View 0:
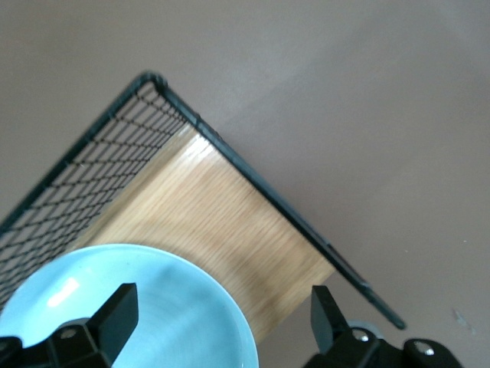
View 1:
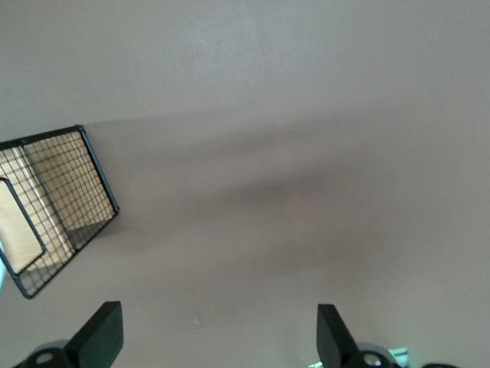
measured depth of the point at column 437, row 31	48 centimeters
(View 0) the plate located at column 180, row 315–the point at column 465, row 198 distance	38 centimeters
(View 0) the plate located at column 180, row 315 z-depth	22 centimeters
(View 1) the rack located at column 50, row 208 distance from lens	41 centimeters
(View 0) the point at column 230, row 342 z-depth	21 centimeters
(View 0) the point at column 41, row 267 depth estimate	20 centimeters
